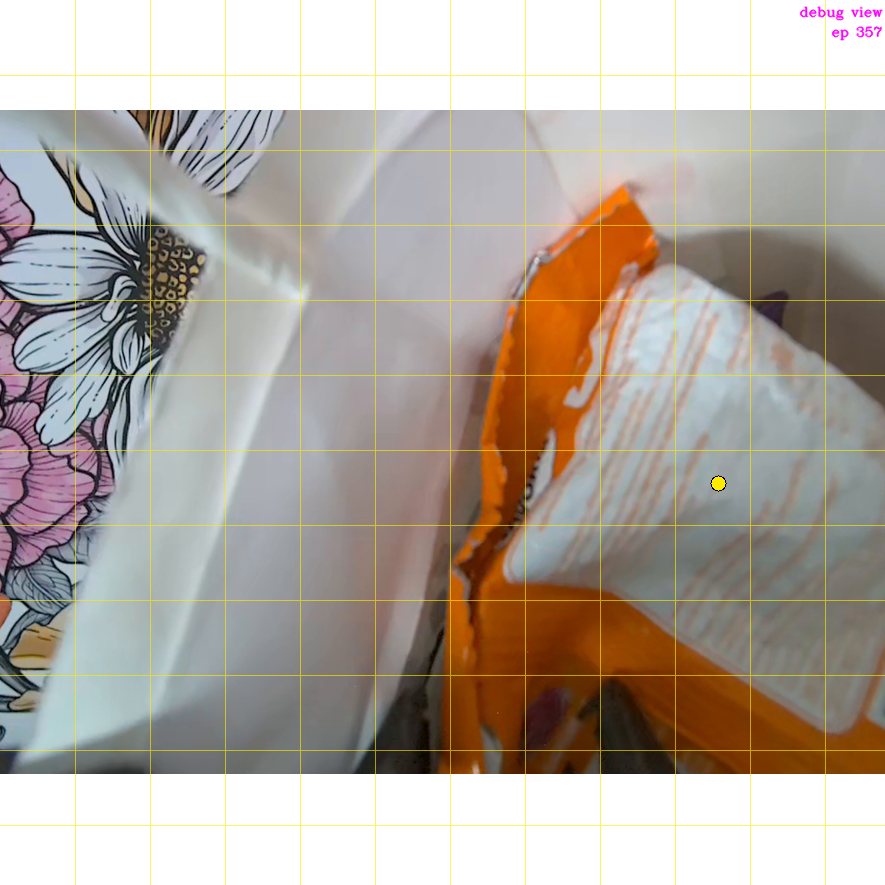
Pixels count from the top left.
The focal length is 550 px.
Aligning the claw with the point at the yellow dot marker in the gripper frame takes 3 cm right and 4 cm up.
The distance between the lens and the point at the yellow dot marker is 8 cm.
